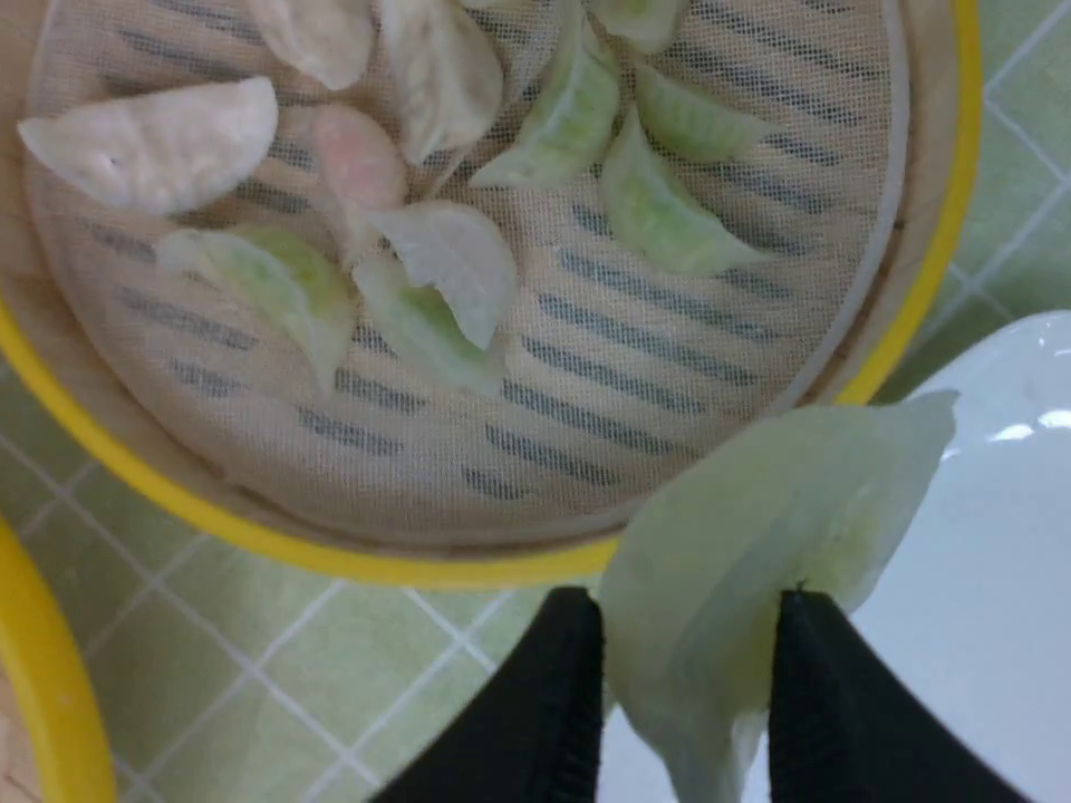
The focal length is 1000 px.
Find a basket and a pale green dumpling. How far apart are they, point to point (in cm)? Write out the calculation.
Basket: at (65, 371), depth: about 22.2 cm
Pale green dumpling: at (669, 230), depth: about 26.7 cm
Difference across the image: about 13.9 cm
Depth difference = 26.7 - 22.2 = 4.5 cm
Total distance = sqrt(difference across the image^2 + depth difference^2) = sqrt(13.9^2 + 4.5^2) = 14.6 cm
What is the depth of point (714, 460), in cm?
13.2
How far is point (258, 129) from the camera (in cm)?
25.2
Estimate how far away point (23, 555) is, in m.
0.216
